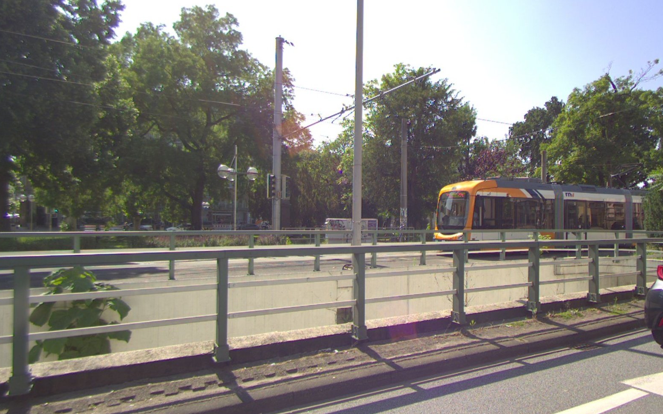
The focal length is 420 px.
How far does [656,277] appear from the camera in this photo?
433 cm

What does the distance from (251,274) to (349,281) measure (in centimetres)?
228

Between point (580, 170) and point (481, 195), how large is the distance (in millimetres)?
30963

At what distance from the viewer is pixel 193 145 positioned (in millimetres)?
39671

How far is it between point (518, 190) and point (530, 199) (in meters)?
1.09

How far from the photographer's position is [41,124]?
1912 centimetres

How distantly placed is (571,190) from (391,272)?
14.4 metres

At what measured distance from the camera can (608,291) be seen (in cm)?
691

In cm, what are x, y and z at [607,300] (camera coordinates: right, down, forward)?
(457, 148, 654)

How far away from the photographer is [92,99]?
2025 centimetres

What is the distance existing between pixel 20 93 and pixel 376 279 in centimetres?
1685

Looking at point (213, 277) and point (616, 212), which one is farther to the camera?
point (616, 212)

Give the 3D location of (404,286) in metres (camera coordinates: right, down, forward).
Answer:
(1.84, 1.91, 10.26)

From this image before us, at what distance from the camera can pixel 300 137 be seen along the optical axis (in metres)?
36.7

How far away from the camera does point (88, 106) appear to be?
18.7m

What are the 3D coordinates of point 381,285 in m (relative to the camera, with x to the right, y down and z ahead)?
(1.21, 1.81, 9.95)

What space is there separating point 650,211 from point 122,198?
4644cm

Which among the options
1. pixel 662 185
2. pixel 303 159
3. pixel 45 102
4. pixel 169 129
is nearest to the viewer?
pixel 662 185

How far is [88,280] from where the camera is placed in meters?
6.95

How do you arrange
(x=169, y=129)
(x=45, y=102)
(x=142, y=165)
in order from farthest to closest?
(x=142, y=165)
(x=169, y=129)
(x=45, y=102)

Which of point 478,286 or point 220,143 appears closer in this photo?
point 478,286

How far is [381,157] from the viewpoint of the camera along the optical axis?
27.7 meters

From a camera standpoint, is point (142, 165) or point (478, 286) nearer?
point (478, 286)
